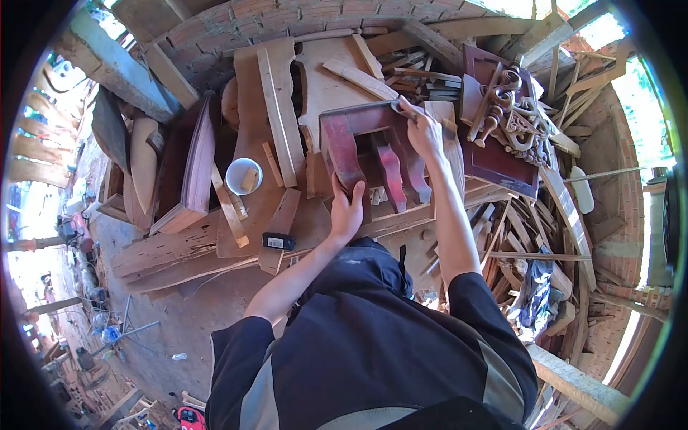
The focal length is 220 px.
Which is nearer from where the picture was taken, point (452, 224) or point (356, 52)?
point (452, 224)

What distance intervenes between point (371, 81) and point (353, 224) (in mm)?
634

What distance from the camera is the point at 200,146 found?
0.66 meters

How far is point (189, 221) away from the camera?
26.21 inches

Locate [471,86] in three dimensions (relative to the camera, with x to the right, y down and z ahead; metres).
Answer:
(0.512, -0.543, 0.663)

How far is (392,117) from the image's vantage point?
49.1cm

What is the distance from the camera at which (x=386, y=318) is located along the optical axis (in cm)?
30.6

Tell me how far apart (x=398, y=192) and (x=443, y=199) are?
9.43 inches

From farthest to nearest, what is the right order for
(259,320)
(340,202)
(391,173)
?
(391,173)
(340,202)
(259,320)

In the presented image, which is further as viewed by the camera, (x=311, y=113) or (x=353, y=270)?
(x=311, y=113)

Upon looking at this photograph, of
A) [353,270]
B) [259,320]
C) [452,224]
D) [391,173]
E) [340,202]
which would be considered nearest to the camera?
[259,320]

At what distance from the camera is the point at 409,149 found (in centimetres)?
49.9

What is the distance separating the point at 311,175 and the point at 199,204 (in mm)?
401

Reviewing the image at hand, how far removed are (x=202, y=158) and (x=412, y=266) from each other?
5.374ft

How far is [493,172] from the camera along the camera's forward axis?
703 mm

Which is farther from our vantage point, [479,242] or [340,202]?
[479,242]

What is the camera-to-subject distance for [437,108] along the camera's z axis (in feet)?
2.27

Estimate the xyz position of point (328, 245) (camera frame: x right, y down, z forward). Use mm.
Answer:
(-37, 54, 474)

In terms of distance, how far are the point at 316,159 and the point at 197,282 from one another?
1.03m

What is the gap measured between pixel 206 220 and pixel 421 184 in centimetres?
78.5

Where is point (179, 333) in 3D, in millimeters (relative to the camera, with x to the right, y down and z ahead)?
(-1495, 1028, 1364)

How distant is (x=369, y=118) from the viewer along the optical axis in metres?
0.48

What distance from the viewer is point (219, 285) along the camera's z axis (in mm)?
1474
